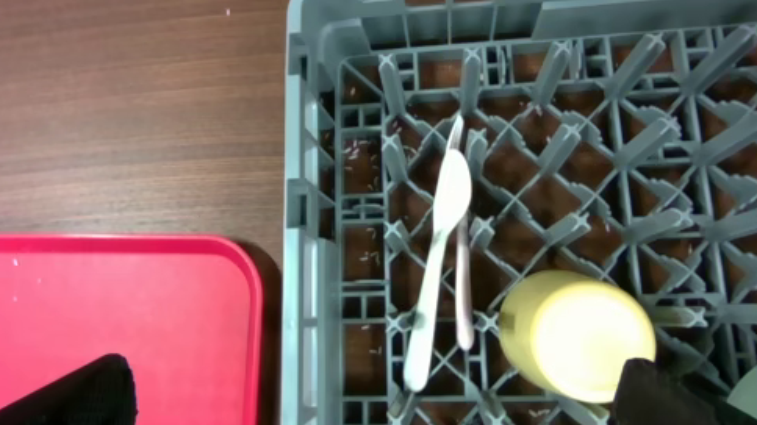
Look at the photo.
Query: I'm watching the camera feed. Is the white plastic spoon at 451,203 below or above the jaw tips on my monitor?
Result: Above
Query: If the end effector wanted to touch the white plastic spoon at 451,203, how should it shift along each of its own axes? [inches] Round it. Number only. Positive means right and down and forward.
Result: (2, 3, 9)
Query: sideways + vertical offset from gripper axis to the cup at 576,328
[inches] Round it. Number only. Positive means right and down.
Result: (4, 3)
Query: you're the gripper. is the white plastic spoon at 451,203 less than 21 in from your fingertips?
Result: Yes
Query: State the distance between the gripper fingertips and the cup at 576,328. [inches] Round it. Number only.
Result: 7
